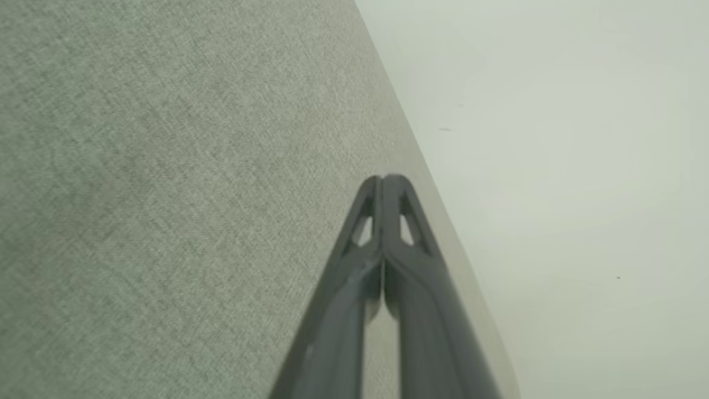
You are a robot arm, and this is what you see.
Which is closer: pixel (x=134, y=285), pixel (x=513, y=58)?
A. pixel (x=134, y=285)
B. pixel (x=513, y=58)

A. pixel (x=134, y=285)

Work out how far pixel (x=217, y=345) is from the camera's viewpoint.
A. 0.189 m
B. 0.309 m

A. 0.189 m

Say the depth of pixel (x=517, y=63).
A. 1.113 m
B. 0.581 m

B. 0.581 m

